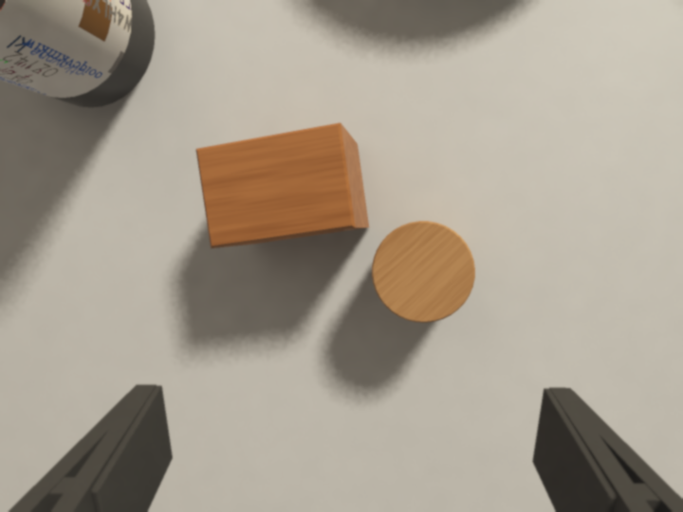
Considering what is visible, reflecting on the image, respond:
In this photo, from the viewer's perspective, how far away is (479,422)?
0.563 feet

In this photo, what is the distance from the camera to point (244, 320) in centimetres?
18.3

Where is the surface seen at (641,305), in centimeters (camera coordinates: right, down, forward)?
(9.6, 1.6, 16.1)

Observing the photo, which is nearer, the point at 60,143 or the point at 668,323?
the point at 668,323

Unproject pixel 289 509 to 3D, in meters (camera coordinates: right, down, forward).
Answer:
(-0.019, 0.092, 0.184)

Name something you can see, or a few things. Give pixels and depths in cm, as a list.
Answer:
- block [283, 187]: 13.9 cm
- cylinder [423, 271]: 14.3 cm

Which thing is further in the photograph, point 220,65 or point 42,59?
point 220,65

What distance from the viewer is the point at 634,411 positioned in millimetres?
163

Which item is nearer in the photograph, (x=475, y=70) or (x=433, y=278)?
(x=433, y=278)

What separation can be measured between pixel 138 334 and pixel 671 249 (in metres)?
0.185

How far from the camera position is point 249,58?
177 millimetres

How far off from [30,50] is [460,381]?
0.163m

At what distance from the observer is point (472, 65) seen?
16.5cm

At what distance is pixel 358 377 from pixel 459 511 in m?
0.057

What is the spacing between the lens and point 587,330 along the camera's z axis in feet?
0.539

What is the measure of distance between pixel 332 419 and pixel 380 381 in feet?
0.074

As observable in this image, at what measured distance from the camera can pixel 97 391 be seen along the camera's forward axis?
19.4 cm

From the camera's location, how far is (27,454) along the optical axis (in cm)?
20.0
